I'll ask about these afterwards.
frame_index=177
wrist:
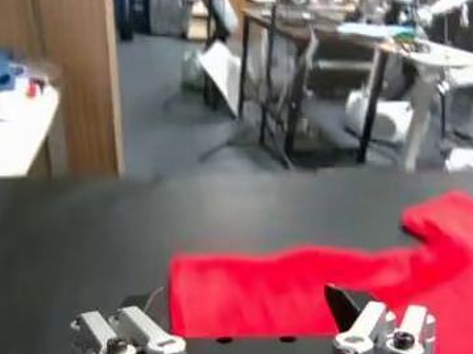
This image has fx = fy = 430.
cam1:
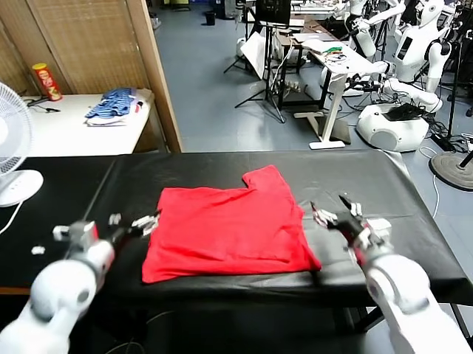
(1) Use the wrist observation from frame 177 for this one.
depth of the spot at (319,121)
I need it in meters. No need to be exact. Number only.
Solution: 3.3
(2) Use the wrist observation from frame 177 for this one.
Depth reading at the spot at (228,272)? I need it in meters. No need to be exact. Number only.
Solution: 0.4
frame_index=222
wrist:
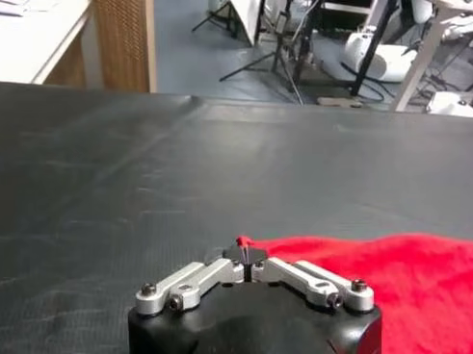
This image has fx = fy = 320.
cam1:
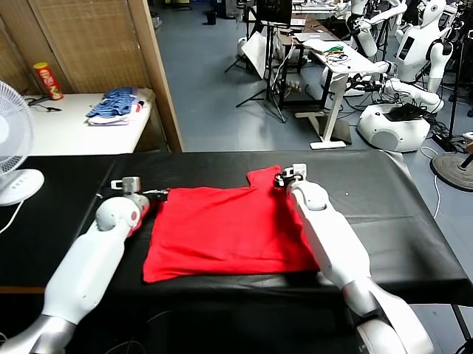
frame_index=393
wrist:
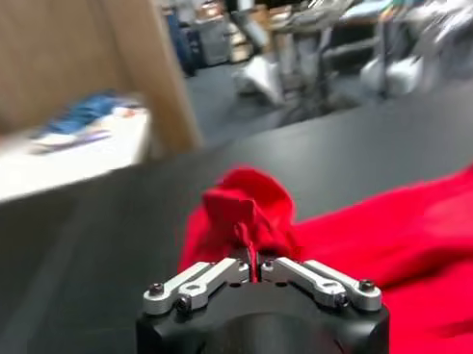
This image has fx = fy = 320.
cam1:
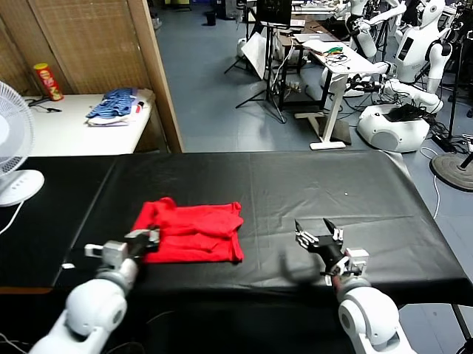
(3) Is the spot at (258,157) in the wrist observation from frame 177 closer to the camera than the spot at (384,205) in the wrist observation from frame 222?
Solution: no
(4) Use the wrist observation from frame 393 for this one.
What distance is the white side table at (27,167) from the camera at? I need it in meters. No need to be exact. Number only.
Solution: 0.8
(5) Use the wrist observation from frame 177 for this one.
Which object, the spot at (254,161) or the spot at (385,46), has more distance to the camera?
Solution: spot at (254,161)
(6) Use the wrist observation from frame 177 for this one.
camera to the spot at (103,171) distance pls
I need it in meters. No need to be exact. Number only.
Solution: 1.1
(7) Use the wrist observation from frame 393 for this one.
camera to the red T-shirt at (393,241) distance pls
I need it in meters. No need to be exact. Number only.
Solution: 0.3
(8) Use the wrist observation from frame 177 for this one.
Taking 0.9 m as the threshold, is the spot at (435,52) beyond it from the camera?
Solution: yes
